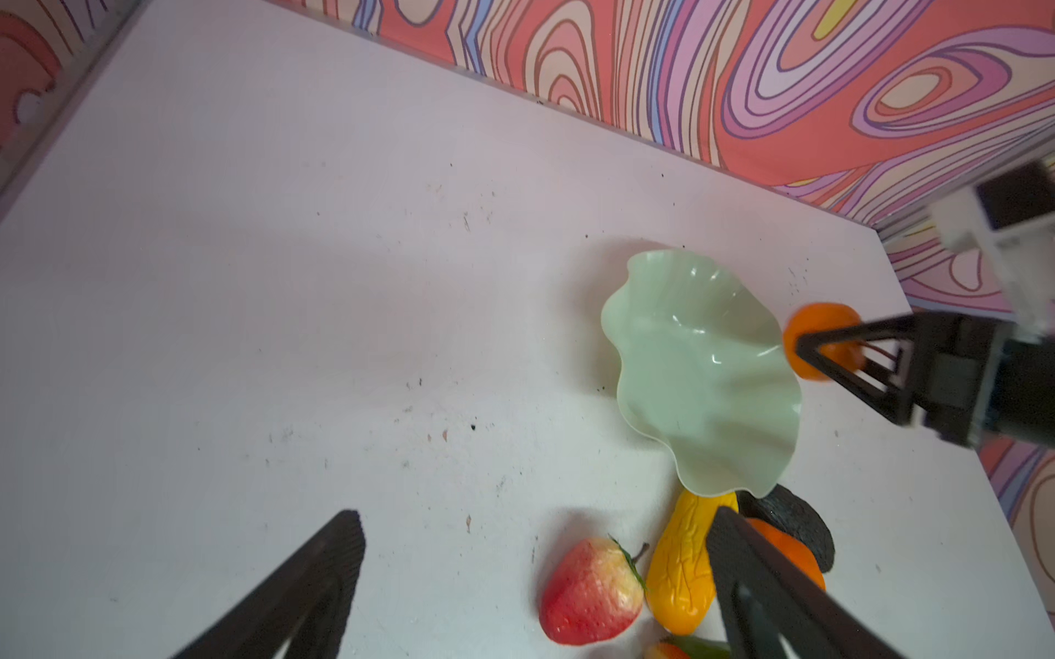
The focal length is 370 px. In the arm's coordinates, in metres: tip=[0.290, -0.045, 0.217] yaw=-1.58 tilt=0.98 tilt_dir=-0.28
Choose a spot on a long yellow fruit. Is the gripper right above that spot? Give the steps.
Long yellow fruit: at (679, 582)
Going straight down, the gripper lands at: (421, 527)
Gap right in the image ≈ 0.193 m
Gap up in the image ≈ -0.038 m
Image right, in the arm's axes = (cos(yaw), sin(yaw)) = (cos(-1.58), sin(-1.58)) = (-0.009, -1.000)
Image up, in the arm's axes = (-sin(yaw), cos(yaw)) = (1.000, -0.009)
Move = gap right · image right + gap up · image up = 0.193 · (-0.009, -1.000) + (-0.038) · (1.000, -0.009) = (-0.040, -0.193) m
Target = tip + move = (0.290, -0.045) + (-0.040, -0.193) = (0.250, -0.238) m
Distance to move = √((-0.040)² + (-0.193)²) = 0.197 m
Lined up (within 0.02 m)? 0.197 ≥ 0.02, so no
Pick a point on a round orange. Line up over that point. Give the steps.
Round orange: at (822, 317)
Going straight down, the gripper lands at: (421, 527)
Gap right in the image ≈ 0.269 m
Gap up in the image ≈ 0.132 m
Image right, in the arm's axes = (cos(yaw), sin(yaw)) = (cos(-1.58), sin(-1.58)) = (-0.009, -1.000)
Image up, in the arm's axes = (-sin(yaw), cos(yaw)) = (1.000, -0.009)
Move = gap right · image right + gap up · image up = 0.269 · (-0.009, -1.000) + 0.132 · (1.000, -0.009) = (0.130, -0.270) m
Target = tip + move = (0.290, -0.045) + (0.130, -0.270) = (0.420, -0.315) m
Distance to move = √(0.130² + (-0.270)²) = 0.300 m
Lined up already (within 0.02 m)? 0.300 ≥ 0.02, so no
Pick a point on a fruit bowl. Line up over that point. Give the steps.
Fruit bowl: at (709, 394)
Going straight down, the gripper lands at: (421, 527)
Gap right in the image ≈ 0.296 m
Gap up in the image ≈ 0.117 m
Image right, in the arm's axes = (cos(yaw), sin(yaw)) = (cos(-1.58), sin(-1.58)) = (-0.009, -1.000)
Image up, in the arm's axes = (-sin(yaw), cos(yaw)) = (1.000, -0.009)
Move = gap right · image right + gap up · image up = 0.296 · (-0.009, -1.000) + 0.117 · (1.000, -0.009) = (0.114, -0.297) m
Target = tip + move = (0.290, -0.045) + (0.114, -0.297) = (0.404, -0.342) m
Distance to move = √(0.114² + (-0.297)²) = 0.318 m
Lined up already (within 0.02 m)? 0.318 ≥ 0.02, so no
